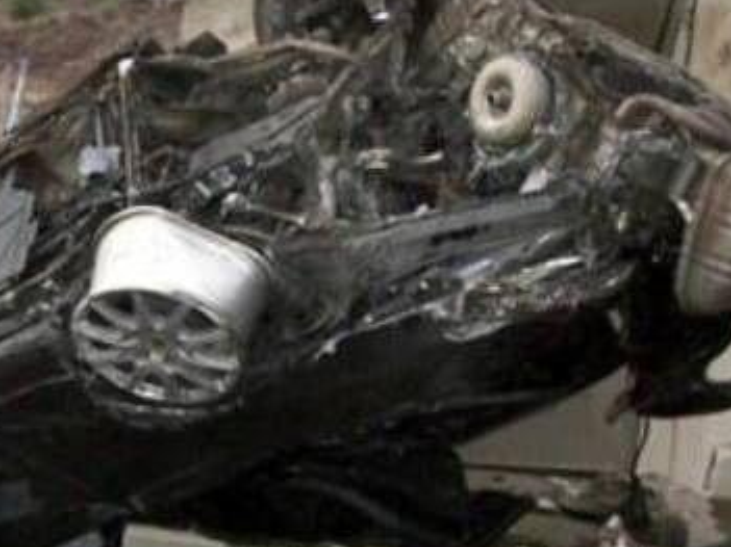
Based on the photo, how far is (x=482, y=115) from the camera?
5714mm

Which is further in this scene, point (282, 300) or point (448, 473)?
point (448, 473)

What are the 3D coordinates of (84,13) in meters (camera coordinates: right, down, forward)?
(-10.90, -10.10, 71.74)

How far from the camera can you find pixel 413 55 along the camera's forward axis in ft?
20.4

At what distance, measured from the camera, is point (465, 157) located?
19.1 ft

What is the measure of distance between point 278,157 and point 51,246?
0.76 m

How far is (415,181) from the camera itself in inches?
230

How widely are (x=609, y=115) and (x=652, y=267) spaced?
1.56 feet

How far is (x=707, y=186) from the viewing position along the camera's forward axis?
5.26 metres

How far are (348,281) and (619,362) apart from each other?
1.04 metres

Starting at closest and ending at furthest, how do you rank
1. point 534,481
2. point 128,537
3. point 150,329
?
point 150,329, point 128,537, point 534,481

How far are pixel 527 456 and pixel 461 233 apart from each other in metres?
4.29

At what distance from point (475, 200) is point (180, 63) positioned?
4.06 feet

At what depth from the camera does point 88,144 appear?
248 inches

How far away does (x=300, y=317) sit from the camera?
5439 millimetres

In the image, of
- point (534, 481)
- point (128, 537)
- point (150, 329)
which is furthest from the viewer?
point (534, 481)

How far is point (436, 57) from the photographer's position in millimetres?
6097

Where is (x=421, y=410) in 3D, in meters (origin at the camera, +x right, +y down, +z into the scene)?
(0.17, 0.43, 5.88)

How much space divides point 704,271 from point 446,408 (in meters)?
1.06

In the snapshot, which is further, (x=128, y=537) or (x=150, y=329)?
(x=128, y=537)

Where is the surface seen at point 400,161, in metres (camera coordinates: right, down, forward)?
(0.11, -0.35, 5.82)

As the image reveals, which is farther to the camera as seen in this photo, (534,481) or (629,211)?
(534,481)

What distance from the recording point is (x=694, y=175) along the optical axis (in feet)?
17.5
